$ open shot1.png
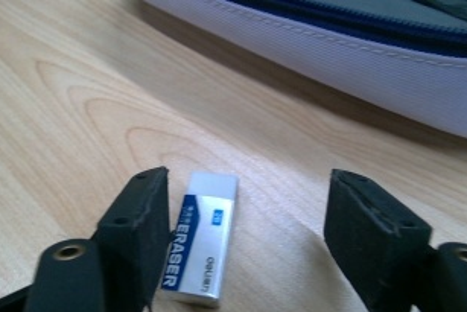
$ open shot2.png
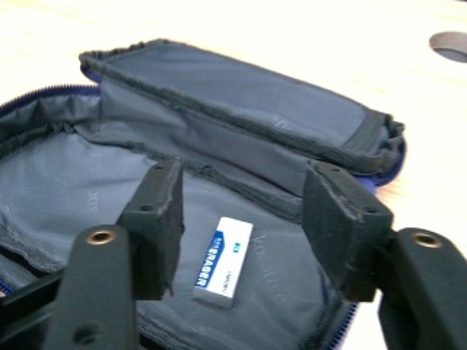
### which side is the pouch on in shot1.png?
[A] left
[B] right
B

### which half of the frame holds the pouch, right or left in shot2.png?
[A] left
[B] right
A

